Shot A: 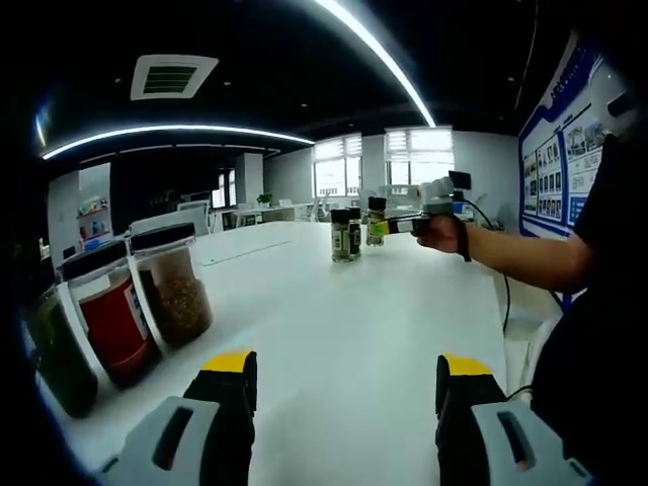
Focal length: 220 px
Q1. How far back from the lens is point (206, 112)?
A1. 239 centimeters.

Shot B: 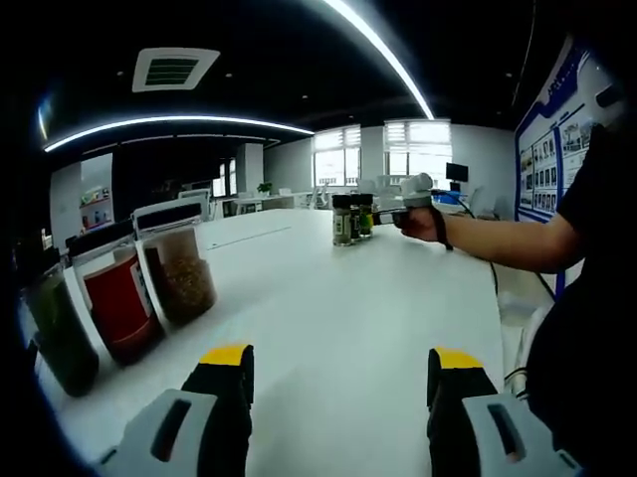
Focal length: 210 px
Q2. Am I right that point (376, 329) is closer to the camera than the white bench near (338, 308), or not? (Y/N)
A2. Y.

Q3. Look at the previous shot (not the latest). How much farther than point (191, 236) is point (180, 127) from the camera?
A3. 221 centimeters.

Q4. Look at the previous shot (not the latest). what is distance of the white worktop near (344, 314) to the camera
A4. 24 centimeters.

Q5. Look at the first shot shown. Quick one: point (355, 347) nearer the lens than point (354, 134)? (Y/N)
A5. Y.

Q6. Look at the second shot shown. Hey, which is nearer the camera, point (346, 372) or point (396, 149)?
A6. Point (346, 372).

